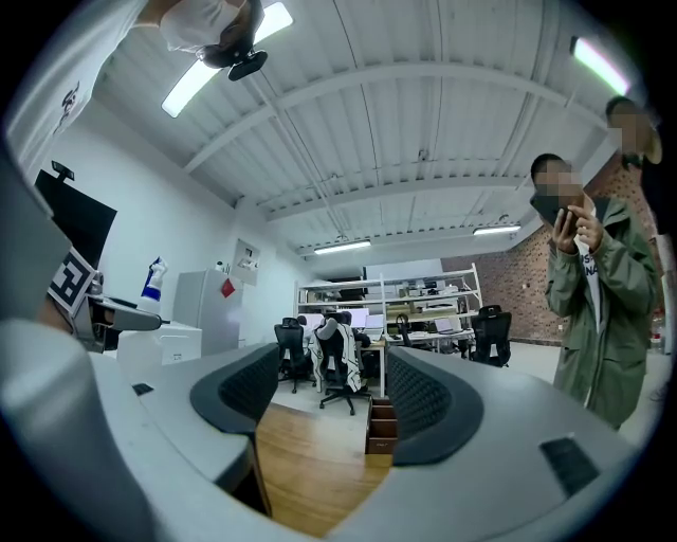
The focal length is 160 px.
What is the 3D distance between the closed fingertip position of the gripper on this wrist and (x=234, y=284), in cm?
174.7

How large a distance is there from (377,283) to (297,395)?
7.958 ft

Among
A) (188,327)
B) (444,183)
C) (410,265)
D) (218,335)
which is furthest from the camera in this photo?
(410,265)

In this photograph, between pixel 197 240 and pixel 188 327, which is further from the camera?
pixel 197 240

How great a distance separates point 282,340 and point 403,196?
272.6 cm

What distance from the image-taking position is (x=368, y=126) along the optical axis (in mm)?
1293

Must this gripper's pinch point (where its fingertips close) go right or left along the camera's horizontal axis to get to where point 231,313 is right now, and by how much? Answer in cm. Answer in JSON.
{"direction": "left", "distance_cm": 102.3}

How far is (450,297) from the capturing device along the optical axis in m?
2.77

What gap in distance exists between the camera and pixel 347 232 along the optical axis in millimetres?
3366

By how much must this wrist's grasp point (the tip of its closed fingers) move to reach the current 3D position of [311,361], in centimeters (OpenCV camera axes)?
(-33.1, 139.6, 214.7)

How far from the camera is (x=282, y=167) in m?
1.79

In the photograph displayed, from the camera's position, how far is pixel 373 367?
1.88m

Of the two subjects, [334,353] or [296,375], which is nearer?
[334,353]

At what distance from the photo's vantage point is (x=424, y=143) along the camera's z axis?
1.39 metres

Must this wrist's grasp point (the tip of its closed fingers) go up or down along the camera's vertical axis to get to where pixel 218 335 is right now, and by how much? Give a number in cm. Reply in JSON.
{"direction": "down", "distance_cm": 57.0}

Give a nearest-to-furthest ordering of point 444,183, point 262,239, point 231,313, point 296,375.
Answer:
point 231,313 < point 444,183 < point 296,375 < point 262,239

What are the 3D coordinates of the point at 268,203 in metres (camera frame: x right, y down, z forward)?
(-1.072, -1.050, 2.428)

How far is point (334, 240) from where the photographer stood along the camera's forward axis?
3690mm

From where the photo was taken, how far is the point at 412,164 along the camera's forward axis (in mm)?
1700

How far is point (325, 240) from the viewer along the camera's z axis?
368.3 centimetres

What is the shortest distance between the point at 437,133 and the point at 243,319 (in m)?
3.23

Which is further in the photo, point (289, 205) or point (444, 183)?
point (289, 205)

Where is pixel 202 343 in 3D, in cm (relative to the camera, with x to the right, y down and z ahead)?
(-109.6, 63.7, 104.7)

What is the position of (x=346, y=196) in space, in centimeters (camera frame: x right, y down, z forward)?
(18.9, -103.8, 221.5)

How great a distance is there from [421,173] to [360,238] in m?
1.98

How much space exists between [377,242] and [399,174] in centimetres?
173.2

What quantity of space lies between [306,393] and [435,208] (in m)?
3.58
